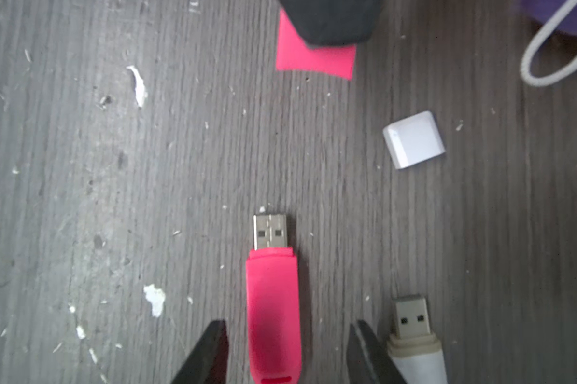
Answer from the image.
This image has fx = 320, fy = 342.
Question: If the robot finishes with the white square cap at pixel (x=415, y=140) and moves on to the pink plastic usb drive, is its sideways motion in the image to the left or right?
Answer: left

Question: Is the white square cap at pixel (x=415, y=140) closer to the image's left edge than to its right edge?
Answer: no

Question: Measuring in pixels up from the bottom edge of the photo, is the white square cap at pixel (x=415, y=140) at a lesser height than the pink plastic usb drive?
Answer: no

